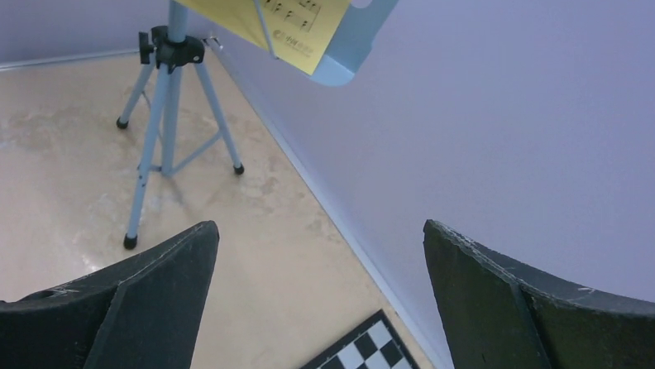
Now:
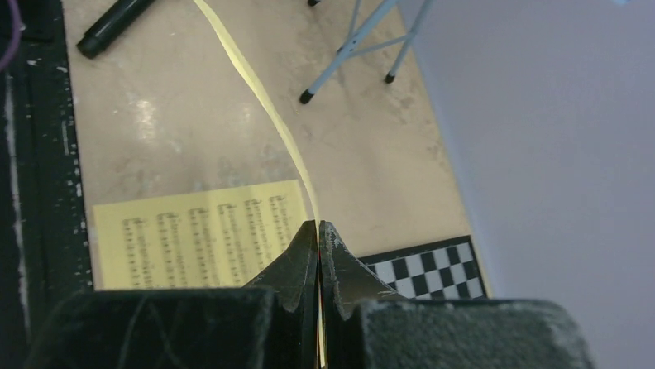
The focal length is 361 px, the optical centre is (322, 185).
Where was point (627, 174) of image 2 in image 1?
[497, 206]
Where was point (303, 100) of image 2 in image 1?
[128, 246]
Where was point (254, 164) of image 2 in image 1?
hidden
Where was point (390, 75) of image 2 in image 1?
[237, 167]
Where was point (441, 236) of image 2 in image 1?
[348, 325]
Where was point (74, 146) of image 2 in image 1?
out of view
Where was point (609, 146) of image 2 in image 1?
[469, 179]
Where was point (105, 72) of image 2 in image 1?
out of view
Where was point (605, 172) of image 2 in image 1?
[478, 208]
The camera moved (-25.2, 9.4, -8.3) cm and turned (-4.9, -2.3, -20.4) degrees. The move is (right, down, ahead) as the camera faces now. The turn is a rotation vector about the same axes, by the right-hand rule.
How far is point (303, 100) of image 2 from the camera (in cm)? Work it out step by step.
Match in image 1: (128, 246)
Lens distortion: small
Without the rotation = (128, 246) rotated by (4.9, 2.3, 20.4) degrees = (143, 147)
Shift in x = 143 - 303 = -160 px
Pixels from centre = 143 - 322 = -179 px
Depth = (focal length · move right - pixels from centre · move ahead) / shift = (361 · (-25.2) - (-179) · (-8.3)) / (-160) = (-9097.2 - 1485.7) / (-160) = -10582.9 / (-160) = 66.1 cm
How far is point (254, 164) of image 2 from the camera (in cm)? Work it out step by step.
Match in image 1: hidden, so can't triangulate
Depth ≈ 57.7 cm
